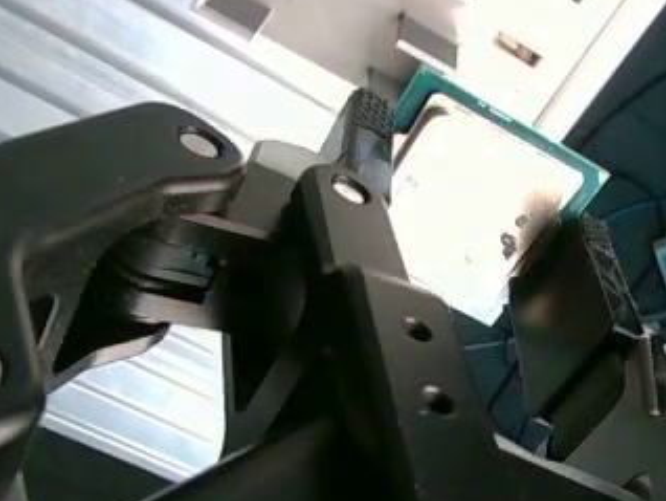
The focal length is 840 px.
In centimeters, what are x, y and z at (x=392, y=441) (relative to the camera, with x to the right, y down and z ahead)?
(0.5, 1.7, 7.4)

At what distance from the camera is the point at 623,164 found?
1369 mm

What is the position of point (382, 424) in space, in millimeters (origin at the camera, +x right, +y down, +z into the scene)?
(5, 16, 76)

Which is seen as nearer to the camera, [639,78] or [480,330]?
[639,78]

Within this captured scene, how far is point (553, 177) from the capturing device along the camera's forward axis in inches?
5.77

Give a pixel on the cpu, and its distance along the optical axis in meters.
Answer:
(457, 191), 0.149 meters

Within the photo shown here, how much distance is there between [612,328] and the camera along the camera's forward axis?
0.418ft

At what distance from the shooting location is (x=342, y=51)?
0.46 metres

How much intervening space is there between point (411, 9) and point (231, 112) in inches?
4.71

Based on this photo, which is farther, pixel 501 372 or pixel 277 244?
pixel 501 372

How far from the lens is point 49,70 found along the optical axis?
49.0 centimetres

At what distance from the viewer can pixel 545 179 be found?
147 mm

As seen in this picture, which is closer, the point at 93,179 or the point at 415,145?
the point at 93,179

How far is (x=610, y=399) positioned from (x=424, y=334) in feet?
0.15

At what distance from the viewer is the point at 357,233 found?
0.11 m

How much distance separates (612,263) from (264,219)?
0.216 ft

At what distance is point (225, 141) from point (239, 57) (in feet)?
1.21

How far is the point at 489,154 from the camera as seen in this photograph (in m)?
0.14
